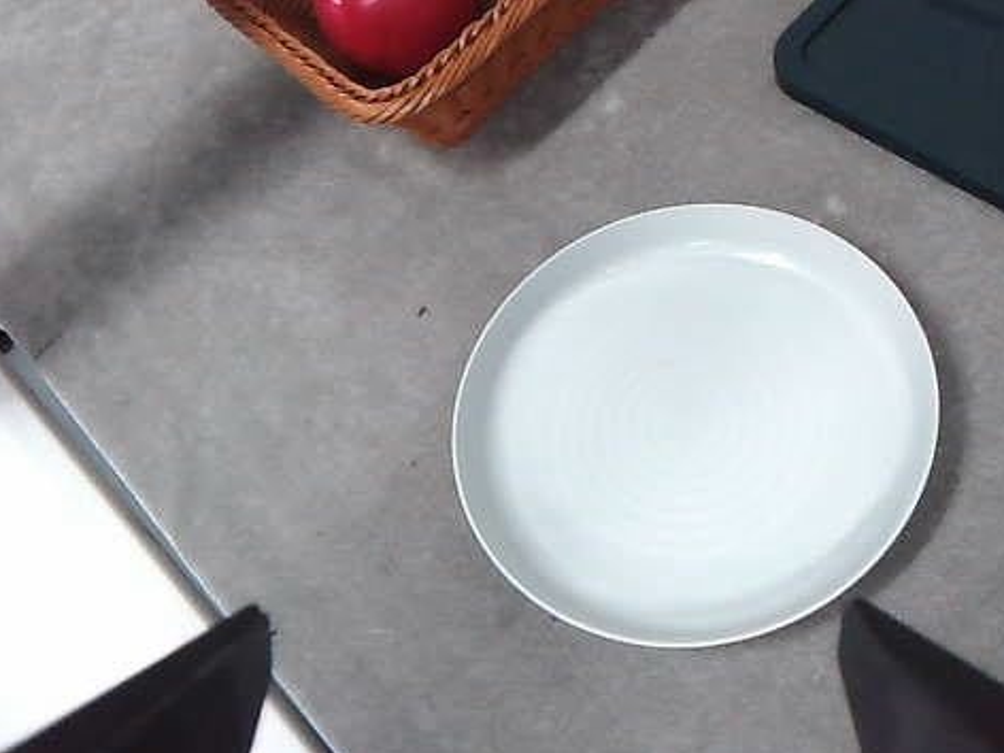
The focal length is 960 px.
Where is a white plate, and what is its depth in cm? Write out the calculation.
Position in the image: (696, 415)
Endpoints: (454, 425), (936, 425)
Span in pixels = 936 − 454 = 482 px
Actual span ≈ 18.4 cm
Distance = focal length × actual span ÷ span in pixels = 960 × 18.4 ÷ 482 = 36.6 cm
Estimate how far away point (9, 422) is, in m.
0.50
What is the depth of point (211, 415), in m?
0.46
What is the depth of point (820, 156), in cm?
41.9
